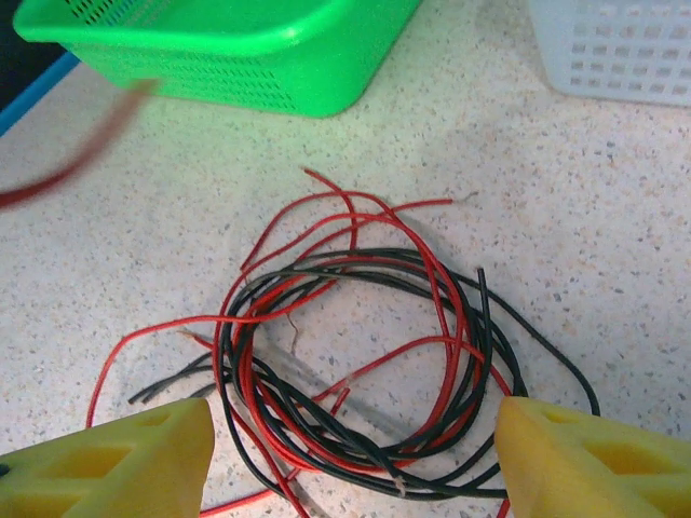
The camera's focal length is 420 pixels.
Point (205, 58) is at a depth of 29.2 cm.
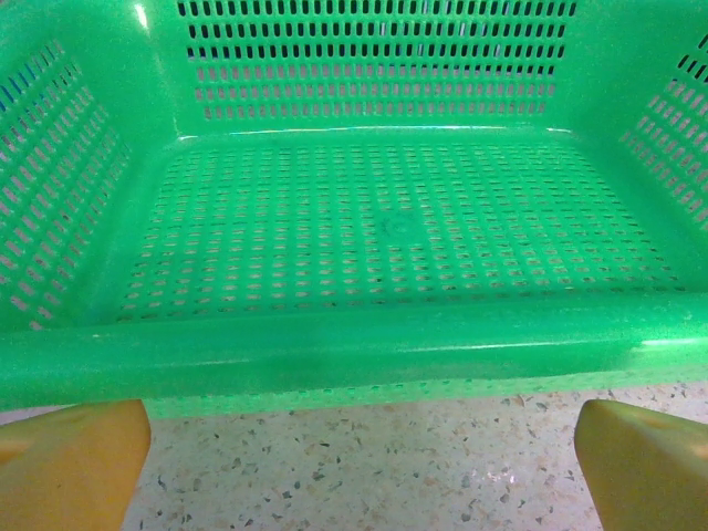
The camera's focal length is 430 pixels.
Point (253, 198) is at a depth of 25.1 cm.
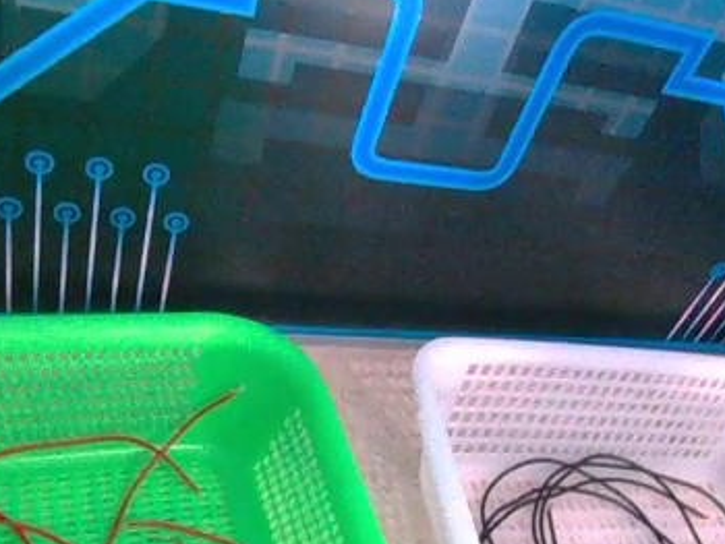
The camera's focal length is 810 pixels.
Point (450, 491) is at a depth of 44.6 cm.
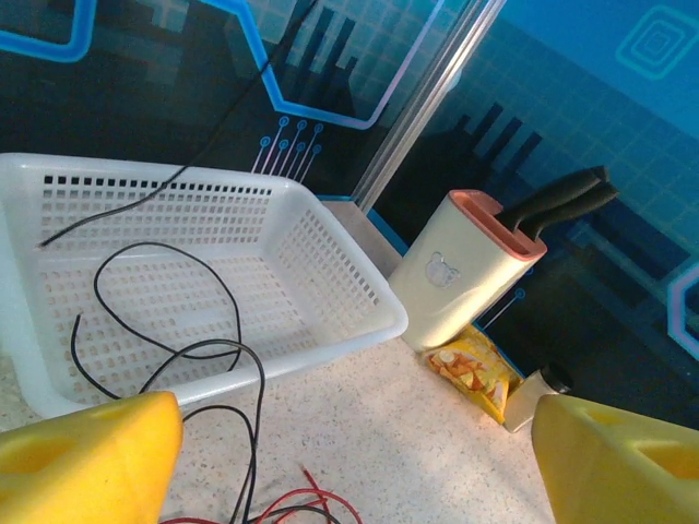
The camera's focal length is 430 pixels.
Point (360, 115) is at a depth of 74.5 cm.
